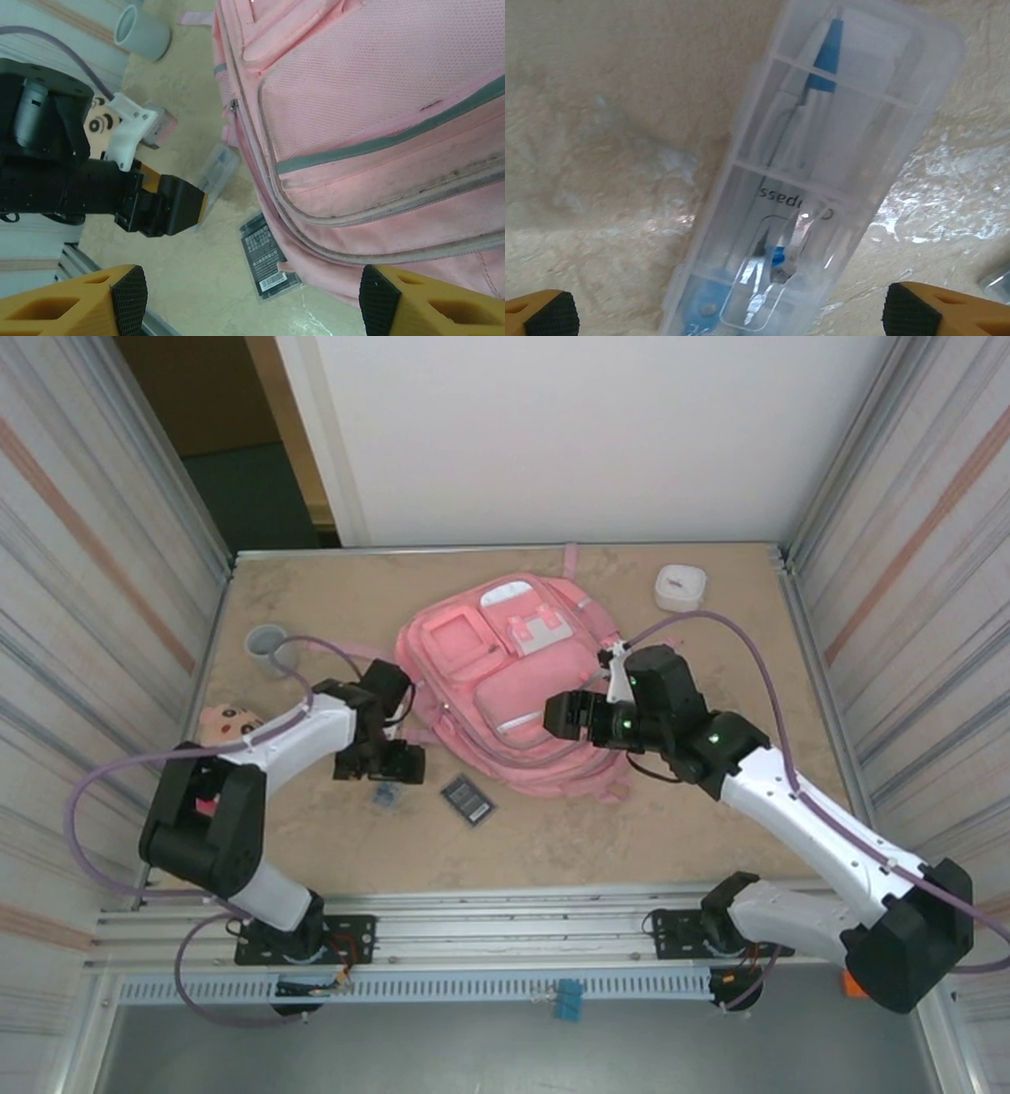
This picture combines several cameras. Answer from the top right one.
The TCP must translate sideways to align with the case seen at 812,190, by 0.026 m right.
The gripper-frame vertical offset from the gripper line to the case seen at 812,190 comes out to 0.018 m up.
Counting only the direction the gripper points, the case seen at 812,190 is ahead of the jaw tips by 0.026 m.
